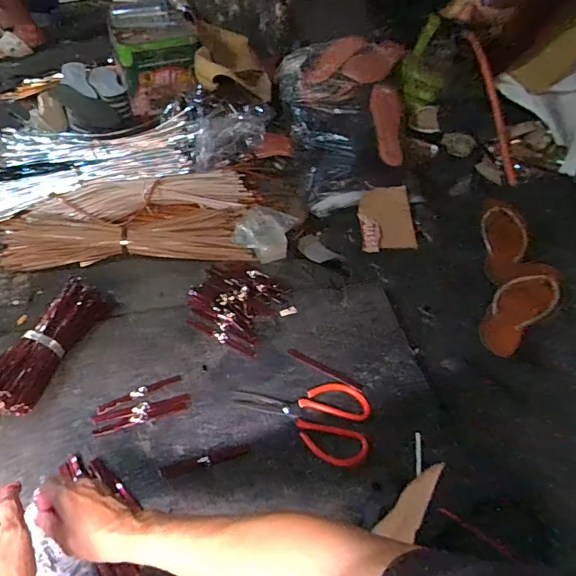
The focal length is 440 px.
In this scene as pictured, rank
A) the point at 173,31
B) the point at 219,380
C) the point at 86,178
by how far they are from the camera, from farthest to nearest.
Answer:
the point at 173,31 > the point at 86,178 > the point at 219,380

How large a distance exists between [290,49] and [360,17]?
207mm

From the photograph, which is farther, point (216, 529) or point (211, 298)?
point (211, 298)

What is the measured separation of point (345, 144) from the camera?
107.2cm

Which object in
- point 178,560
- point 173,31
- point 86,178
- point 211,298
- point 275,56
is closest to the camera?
point 178,560

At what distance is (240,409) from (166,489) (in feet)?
0.531

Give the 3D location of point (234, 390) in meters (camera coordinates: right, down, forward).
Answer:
(-0.095, 0.172, 0.763)

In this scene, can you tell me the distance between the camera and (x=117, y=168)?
1030mm

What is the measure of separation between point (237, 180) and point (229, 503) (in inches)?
27.05

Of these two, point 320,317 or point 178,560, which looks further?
point 320,317

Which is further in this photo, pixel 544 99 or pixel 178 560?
pixel 544 99

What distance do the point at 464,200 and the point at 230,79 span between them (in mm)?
740

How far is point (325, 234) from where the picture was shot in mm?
1090

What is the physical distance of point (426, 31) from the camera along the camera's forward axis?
1173mm

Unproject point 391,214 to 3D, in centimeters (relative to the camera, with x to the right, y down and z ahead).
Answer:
(23.6, -17.5, 106.0)

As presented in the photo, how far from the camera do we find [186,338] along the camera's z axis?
802 mm

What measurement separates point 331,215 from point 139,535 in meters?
0.790

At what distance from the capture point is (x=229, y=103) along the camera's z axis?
107.7cm

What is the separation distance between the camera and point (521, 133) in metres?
1.296

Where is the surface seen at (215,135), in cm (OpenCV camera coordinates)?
(-18.8, -38.9, 108.4)

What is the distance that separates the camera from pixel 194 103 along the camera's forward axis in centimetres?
111.6

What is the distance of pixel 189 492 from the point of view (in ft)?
2.207

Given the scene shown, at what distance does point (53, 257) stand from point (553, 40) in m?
1.221
